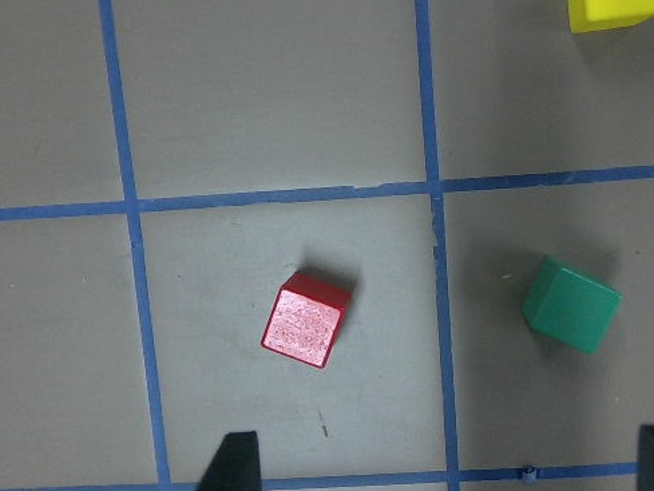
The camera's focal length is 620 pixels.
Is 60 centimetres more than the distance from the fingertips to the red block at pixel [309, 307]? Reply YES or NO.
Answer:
YES
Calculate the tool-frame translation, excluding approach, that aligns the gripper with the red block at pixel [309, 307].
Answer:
7.5 centimetres to the left, 3.8 centimetres down
